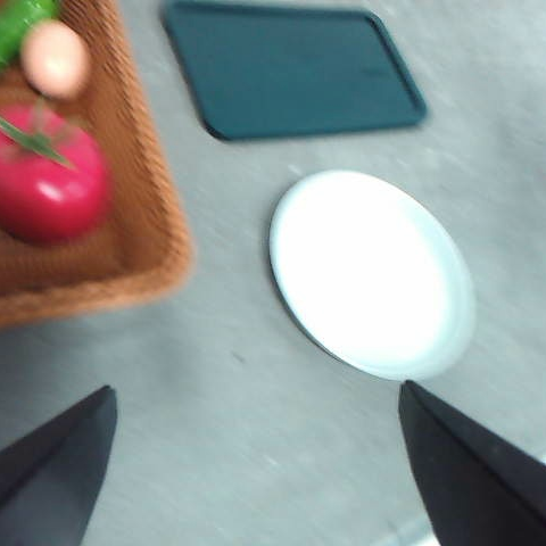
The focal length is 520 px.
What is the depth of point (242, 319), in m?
0.39
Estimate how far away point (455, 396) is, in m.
0.43
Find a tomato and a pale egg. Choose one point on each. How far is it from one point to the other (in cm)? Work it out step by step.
Tomato: pixel (38, 171), depth: about 29.7 cm
Pale egg: pixel (55, 56), depth: about 37.3 cm
Difference across the image: about 10.0 cm
Depth difference = 37.3 - 29.7 = 7.6 cm
Straight-line distance = sqrt(difference across the image^2 + depth difference^2) = sqrt(10.0^2 + 7.6^2) = 12.6 cm
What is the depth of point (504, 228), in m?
0.55
